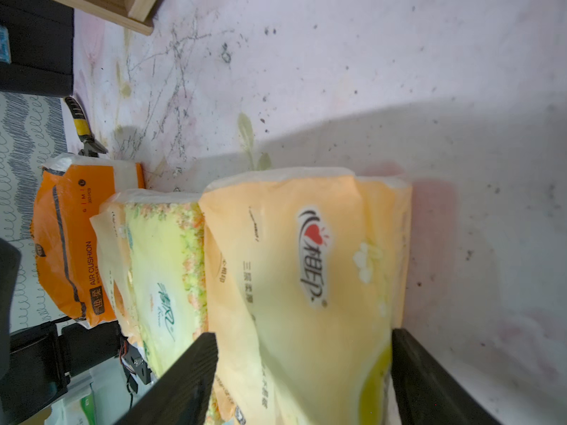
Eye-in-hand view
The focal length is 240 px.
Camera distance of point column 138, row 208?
Maybe 15.8 centimetres.

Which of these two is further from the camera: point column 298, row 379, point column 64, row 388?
Point column 64, row 388 is further.

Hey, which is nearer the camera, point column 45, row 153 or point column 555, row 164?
Looks like point column 555, row 164.

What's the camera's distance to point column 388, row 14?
The depth is 9.4 centimetres.

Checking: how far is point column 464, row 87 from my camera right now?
Approximately 8.1 centimetres.

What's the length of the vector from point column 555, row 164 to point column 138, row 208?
It comes to 19.9 centimetres.

